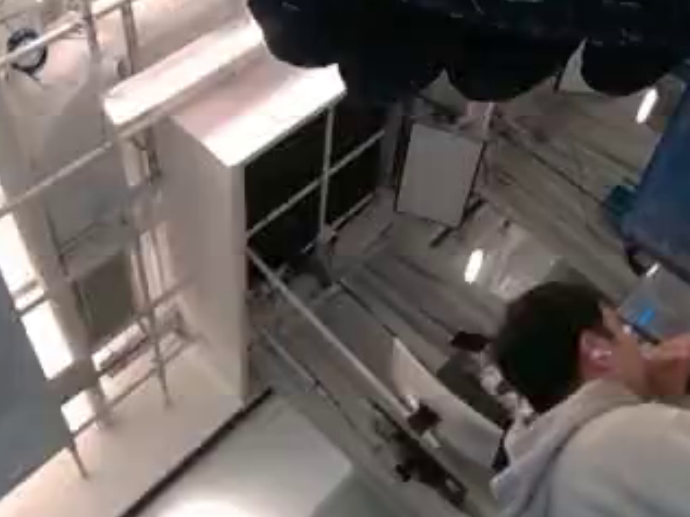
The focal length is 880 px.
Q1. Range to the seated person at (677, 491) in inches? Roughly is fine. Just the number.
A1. 41

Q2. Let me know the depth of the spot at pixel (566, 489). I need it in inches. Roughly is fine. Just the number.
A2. 45

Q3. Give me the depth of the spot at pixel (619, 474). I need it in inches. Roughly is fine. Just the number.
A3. 43

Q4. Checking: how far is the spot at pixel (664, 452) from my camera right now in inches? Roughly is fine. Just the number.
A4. 42

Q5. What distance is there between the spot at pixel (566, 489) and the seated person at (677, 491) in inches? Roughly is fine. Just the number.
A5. 6

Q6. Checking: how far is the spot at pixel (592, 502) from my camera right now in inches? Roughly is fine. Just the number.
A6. 43

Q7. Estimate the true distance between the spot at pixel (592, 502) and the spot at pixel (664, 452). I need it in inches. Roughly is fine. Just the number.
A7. 4

